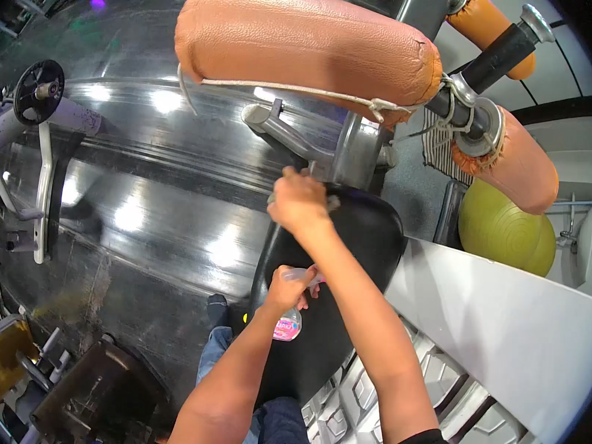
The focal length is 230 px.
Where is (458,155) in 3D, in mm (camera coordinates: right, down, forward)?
(239, -97, 260)

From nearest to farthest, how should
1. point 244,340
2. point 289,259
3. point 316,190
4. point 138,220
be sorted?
point 244,340, point 316,190, point 289,259, point 138,220

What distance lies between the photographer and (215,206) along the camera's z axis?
36.12 inches

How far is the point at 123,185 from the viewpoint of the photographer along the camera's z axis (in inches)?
31.76

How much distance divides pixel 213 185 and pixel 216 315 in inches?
22.55

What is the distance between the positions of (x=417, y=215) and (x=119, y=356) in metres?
1.816

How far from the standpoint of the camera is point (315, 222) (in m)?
0.306

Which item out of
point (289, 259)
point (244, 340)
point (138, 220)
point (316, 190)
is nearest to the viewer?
point (244, 340)

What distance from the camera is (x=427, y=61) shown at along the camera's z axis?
0.135m

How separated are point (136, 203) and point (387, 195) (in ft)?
3.758

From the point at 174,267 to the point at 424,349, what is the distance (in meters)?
0.979

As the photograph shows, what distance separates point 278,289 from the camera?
40.1 cm

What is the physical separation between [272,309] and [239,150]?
718 mm

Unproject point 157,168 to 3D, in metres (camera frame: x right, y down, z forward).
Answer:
(-0.593, -0.235, 0.833)

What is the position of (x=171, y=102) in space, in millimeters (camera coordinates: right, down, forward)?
(-567, -566, 834)

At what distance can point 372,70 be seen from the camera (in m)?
0.151

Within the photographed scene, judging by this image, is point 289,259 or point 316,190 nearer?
point 316,190

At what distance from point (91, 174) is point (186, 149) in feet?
1.887

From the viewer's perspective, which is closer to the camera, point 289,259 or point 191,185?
point 289,259

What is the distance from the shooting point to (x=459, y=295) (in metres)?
0.289

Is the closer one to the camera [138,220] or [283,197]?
[283,197]

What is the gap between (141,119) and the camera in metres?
0.827

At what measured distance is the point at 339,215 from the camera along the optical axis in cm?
46.4
